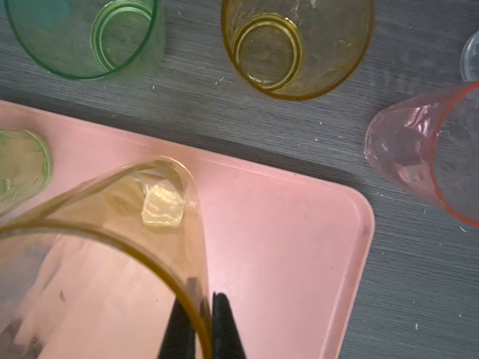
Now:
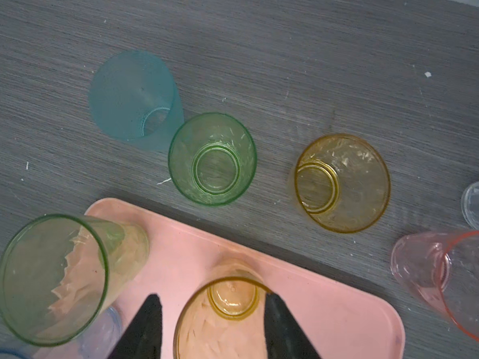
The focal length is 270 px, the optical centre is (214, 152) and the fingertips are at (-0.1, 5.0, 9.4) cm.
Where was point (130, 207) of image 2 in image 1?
[13, 107]
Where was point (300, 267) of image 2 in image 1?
[250, 161]
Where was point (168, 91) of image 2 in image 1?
out of view
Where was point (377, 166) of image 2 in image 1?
out of view
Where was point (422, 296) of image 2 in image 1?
[401, 178]
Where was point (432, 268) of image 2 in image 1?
[420, 138]
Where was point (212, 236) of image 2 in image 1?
[134, 135]
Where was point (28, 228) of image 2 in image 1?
out of view
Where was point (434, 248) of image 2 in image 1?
[426, 111]
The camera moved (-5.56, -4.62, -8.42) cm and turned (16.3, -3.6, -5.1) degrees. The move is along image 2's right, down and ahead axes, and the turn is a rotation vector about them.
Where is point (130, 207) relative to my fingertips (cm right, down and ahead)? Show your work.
Match in image 1: (13, 107)
Lens distortion: small
Corrected for the turn = (13, 107) rotated by (-16.3, 3.6, 5.1) degrees = (42, 169)
Shift in x = 42 − 130 = -88 px
Pixels from centre = 42 − 214 = -172 px
Depth = (focal length × move right − pixels from centre × move ahead) ÷ shift = (270 × (-5.56) − (-172) × (-8.42)) ÷ (-88) = (-1501.2 − 1448.24) ÷ (-88) = -2949.44 ÷ (-88) = 33.5 cm
Right of the camera ≈ -10.4 cm
Down from the camera ≈ 6.4 cm
From the fingertips = (right, down, depth) − fingertips = (-10.4, 6.4, 33.5) − (-0.1, 5.0, 9.4) = (-10.3, 1.4, 24.1) cm
Between the fingers? no
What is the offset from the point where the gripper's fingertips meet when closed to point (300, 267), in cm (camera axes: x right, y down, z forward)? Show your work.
Match in image 1: (250, 161)
Lens distortion: small
Corrected for the turn = (250, 161) rotated by (-16.3, 3.6, 5.1) degrees = (265, 246)
Shift in x = 265 − 300 = -35 px
Pixels from centre = 265 − 214 = 51 px
Depth = (focal length × move right − pixels from centre × move ahead) ÷ shift = (270 × (-5.56) − 51 × (-8.42)) ÷ (-35) = (-1501.2 − (-429.42)) ÷ (-35) = -1071.78 ÷ (-35) = 30.6 cm
Right of the camera ≈ 9.8 cm
Down from the camera ≈ 12.2 cm
From the fingertips = (right, down, depth) − fingertips = (9.8, 12.2, 30.6) − (-0.1, 5.0, 9.4) = (9.9, 7.2, 21.2) cm
Between the fingers? no
